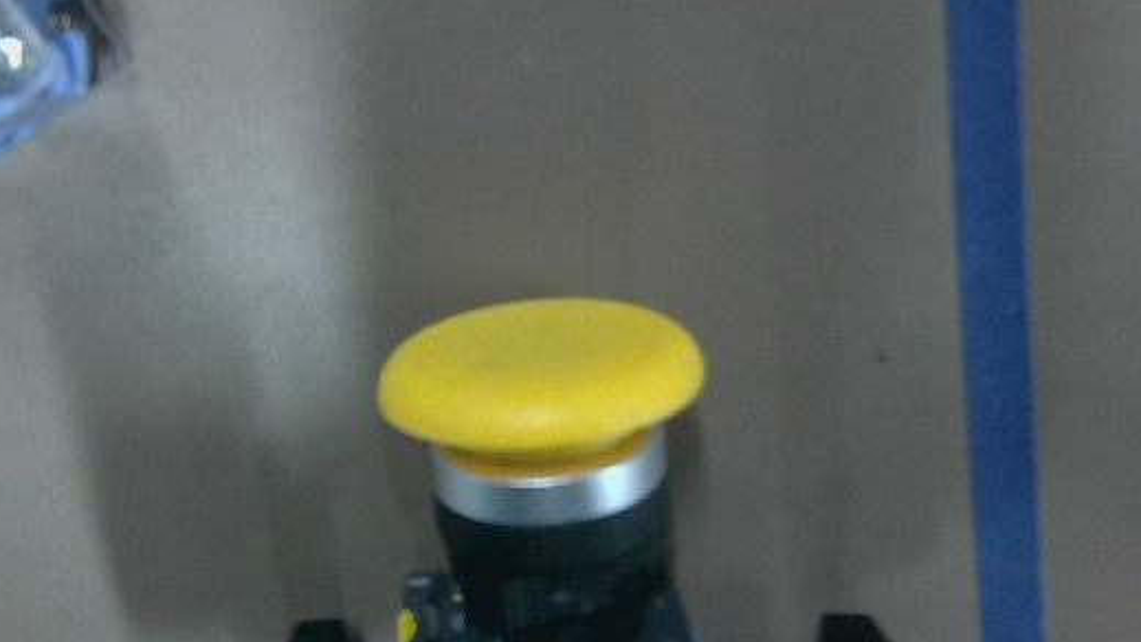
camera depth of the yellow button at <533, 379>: 11.7 cm
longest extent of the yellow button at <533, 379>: 3.8 cm
